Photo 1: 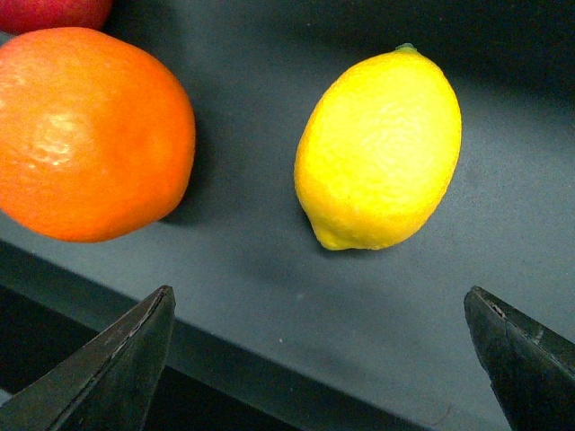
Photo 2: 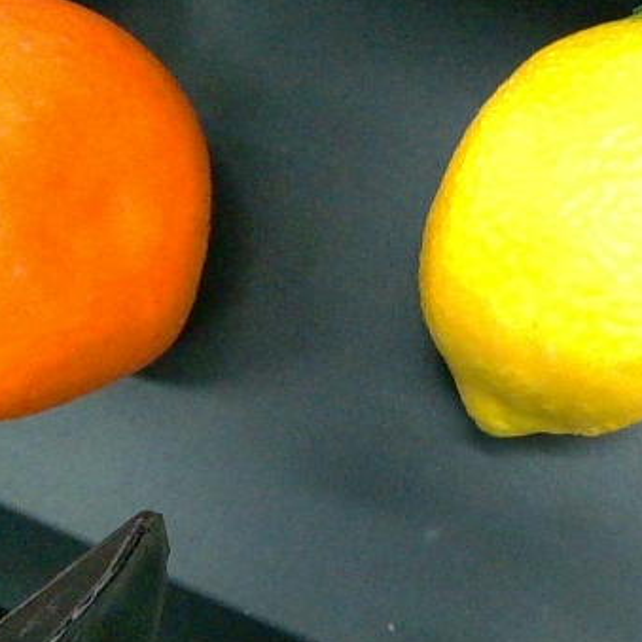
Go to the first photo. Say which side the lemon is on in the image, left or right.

right

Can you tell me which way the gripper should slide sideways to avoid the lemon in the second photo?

left

